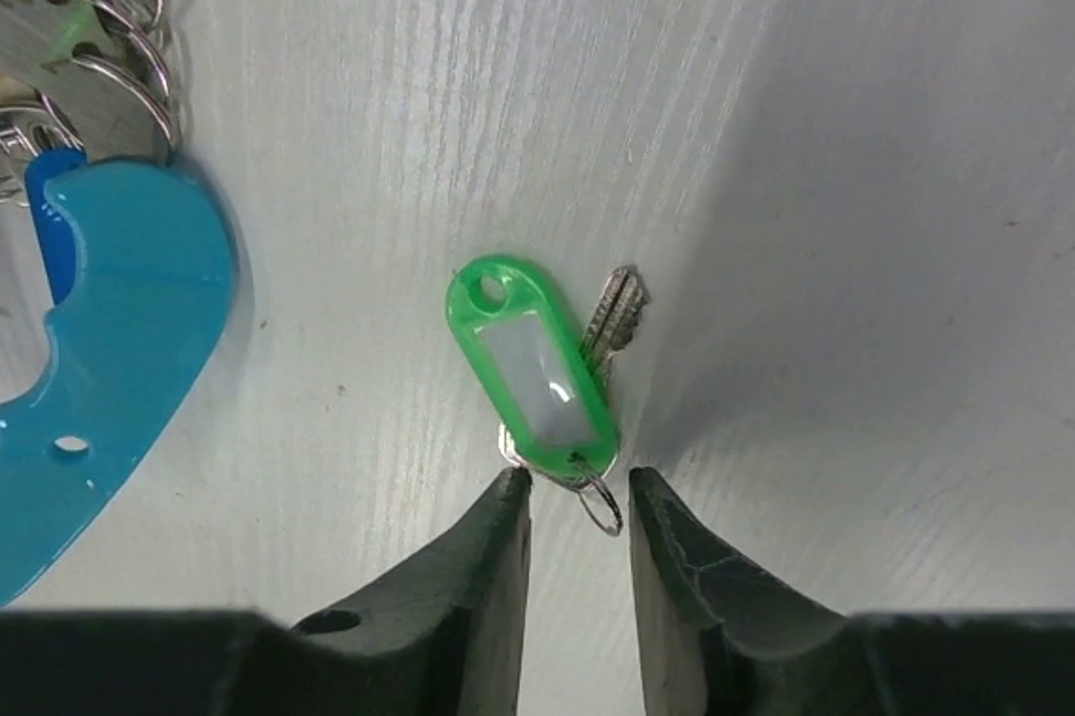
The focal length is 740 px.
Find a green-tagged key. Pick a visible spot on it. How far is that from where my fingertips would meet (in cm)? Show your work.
Where the fingertips would meet: pixel (580, 481), depth ≈ 14.9 cm
Green-tagged key: pixel (507, 314), depth ≈ 13.6 cm
Forward = object depth - fingertip depth = 13.6 - 14.9 = -1.3 cm
Right of the fingertips ≈ -1.3 cm
Down from the fingertips ≈ -3.2 cm
Straight-line distance = √(forward² + right² + down²) = √((-1.3)² + (-1.3)² + (-3.2)²) = 3.7 cm
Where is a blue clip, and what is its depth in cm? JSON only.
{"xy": [138, 327], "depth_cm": 13.6}
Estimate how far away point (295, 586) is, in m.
0.21
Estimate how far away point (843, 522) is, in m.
0.15
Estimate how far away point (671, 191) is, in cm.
11.8
